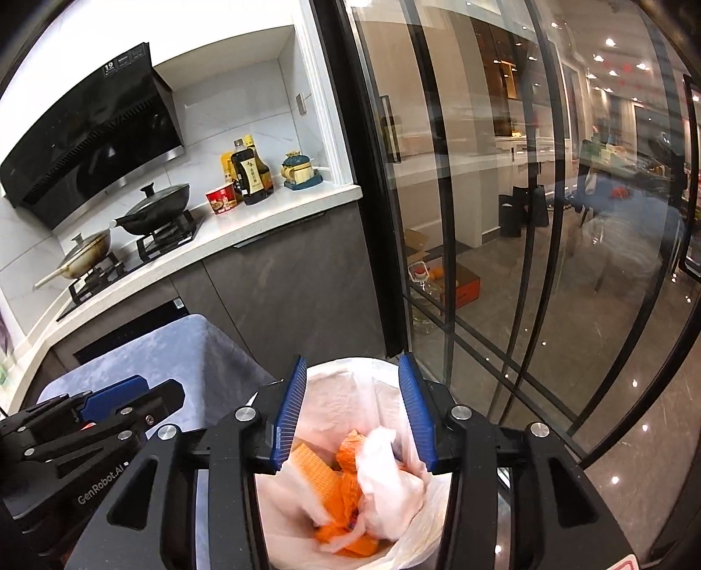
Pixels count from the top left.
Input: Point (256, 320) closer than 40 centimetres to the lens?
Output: no
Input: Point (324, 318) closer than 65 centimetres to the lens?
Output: no
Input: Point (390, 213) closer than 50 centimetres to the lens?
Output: no
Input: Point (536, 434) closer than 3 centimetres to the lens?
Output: no
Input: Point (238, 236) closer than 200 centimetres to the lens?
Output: yes
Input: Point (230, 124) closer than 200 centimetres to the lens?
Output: yes
